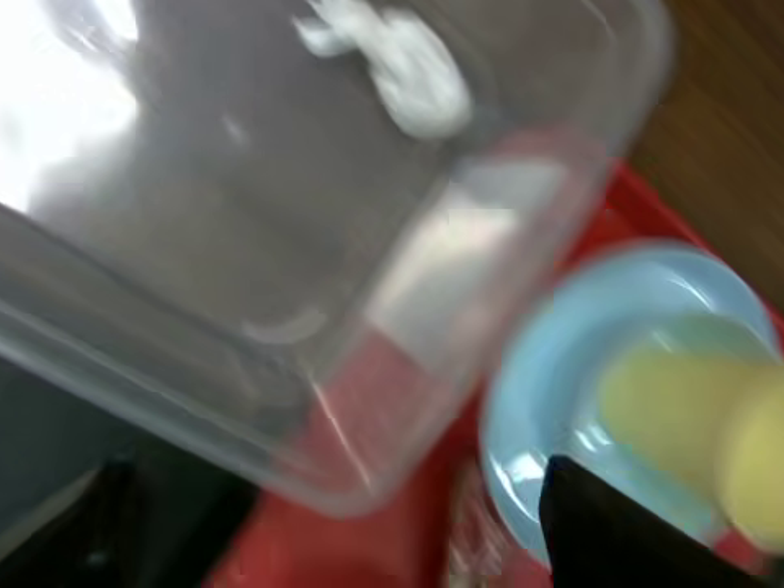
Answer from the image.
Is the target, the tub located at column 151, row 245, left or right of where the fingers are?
Left!
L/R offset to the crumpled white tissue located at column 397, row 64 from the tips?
0.9 inches right.
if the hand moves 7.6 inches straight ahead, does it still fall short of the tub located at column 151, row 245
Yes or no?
no
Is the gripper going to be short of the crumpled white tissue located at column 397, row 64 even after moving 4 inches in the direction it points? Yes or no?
yes
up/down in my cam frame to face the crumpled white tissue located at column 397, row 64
Nudge it up.
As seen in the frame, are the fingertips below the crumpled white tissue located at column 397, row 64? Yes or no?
Yes.
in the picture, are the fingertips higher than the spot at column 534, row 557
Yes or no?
Yes.
